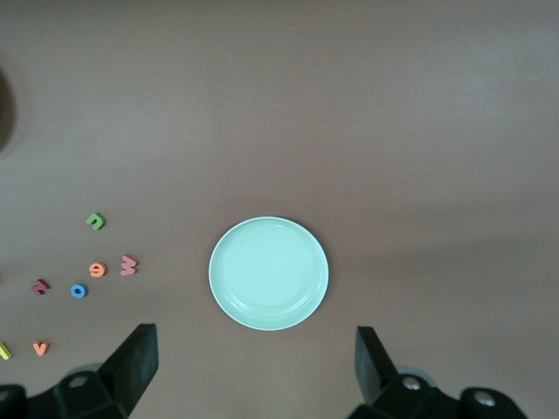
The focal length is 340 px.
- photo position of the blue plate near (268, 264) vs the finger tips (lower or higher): higher
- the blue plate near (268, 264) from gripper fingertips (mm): 411
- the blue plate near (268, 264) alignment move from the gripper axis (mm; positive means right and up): [-7, -77]
